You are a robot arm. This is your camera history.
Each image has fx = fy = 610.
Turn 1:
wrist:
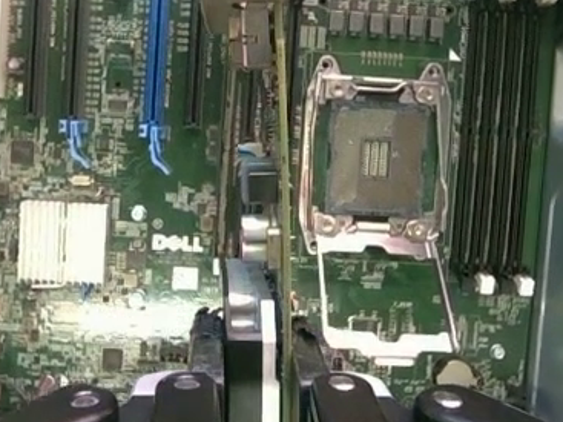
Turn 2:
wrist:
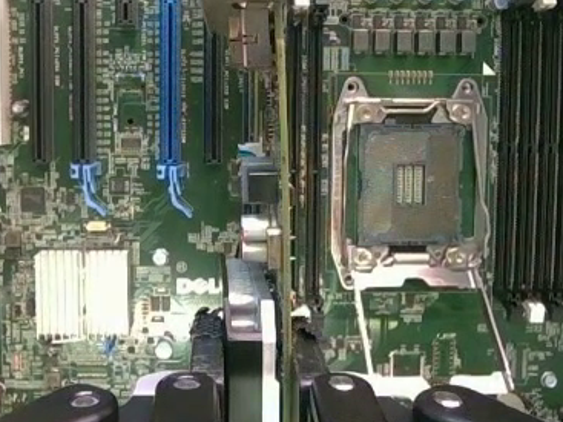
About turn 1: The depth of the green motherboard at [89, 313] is 31.6 centimeters.
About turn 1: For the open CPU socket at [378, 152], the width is 7.6 centimeters.
